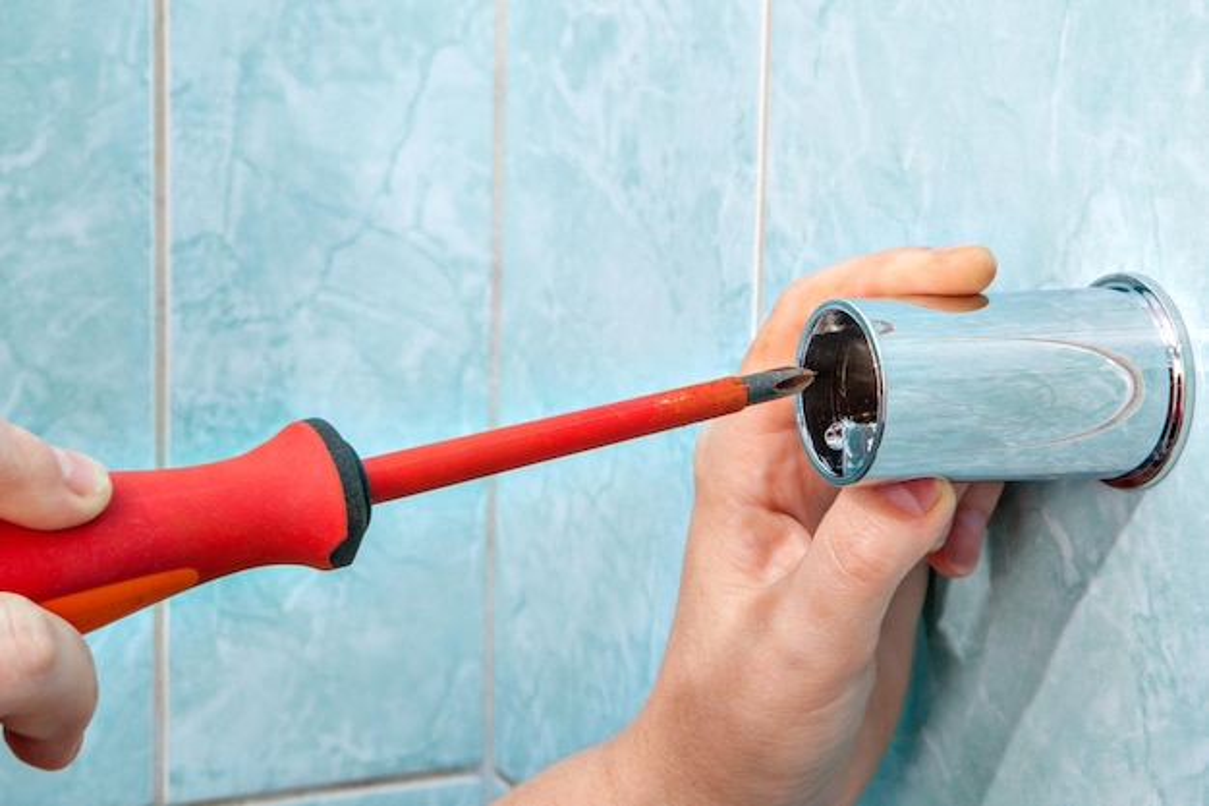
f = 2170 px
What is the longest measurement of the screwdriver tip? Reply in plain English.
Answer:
I'd guess 16 mm.
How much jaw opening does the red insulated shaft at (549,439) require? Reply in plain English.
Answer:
About 9 mm across.
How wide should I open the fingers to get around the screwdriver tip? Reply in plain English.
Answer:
Something like 7 mm.
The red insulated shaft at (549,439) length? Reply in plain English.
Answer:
around 89 mm
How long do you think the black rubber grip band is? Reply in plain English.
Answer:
Roughly 32 mm.
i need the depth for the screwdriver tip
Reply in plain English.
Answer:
523 mm.
